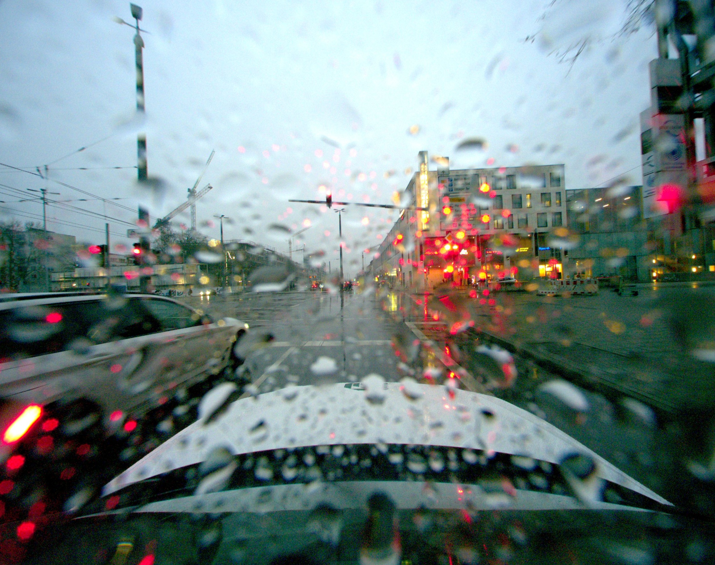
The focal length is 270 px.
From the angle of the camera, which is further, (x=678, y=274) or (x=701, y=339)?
(x=678, y=274)

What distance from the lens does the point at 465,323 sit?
883 centimetres

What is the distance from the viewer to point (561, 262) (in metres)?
18.2

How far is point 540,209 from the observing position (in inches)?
479

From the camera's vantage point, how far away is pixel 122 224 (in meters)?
12.9

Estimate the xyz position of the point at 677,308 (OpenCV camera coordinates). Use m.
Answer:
(11.06, 0.96, 9.38)

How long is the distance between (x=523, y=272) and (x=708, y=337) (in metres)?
50.9

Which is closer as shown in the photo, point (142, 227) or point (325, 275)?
point (142, 227)

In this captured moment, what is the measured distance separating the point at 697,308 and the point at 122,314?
51.5ft

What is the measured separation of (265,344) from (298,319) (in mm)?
4238

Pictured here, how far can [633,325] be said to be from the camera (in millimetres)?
6881

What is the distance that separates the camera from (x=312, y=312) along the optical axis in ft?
139

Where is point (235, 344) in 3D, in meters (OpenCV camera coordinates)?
(-2.20, 1.10, 4.65)

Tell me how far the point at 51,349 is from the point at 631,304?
16.2 metres

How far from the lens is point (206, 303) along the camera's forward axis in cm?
391

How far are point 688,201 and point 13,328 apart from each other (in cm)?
1684

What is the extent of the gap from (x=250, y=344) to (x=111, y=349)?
304cm

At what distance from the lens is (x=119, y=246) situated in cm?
1280

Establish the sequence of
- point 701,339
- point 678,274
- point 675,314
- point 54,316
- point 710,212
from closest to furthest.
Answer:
1. point 54,316
2. point 701,339
3. point 675,314
4. point 710,212
5. point 678,274

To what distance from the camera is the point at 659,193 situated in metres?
9.76

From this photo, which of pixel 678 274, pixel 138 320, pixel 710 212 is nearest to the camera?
pixel 138 320

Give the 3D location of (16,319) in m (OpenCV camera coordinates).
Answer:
(-2.52, 0.27, 1.95)

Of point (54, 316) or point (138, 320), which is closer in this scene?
point (54, 316)
